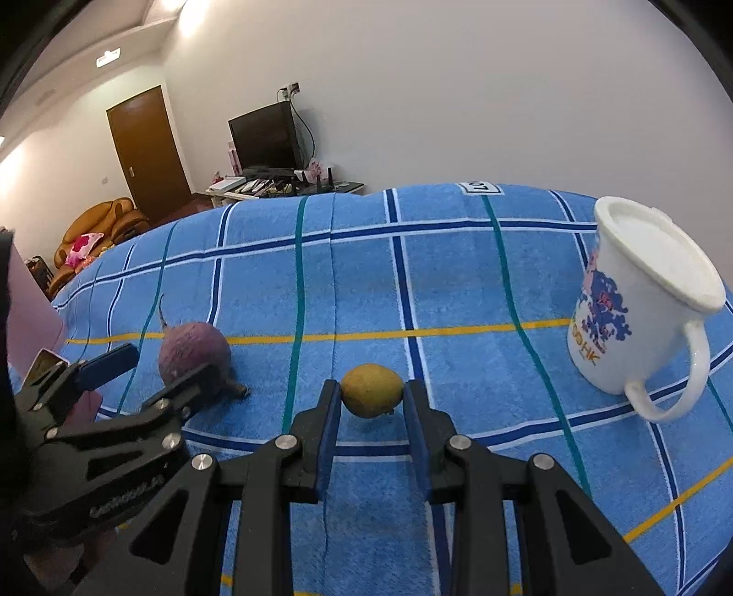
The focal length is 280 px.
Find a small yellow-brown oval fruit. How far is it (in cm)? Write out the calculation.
Pixel: (370, 388)
Edges: (364, 364), (379, 414)
Size in the image = sqrt((379 - 364)^2 + (414 - 364)^2) = 52 px
Physical size ≈ 2.4 cm
Depth = focal length * physical size / size in the image = 280 * 2.4 / 52 = 12.9 cm
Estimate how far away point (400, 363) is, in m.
0.166
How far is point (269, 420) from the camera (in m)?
0.147
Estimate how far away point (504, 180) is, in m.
0.912
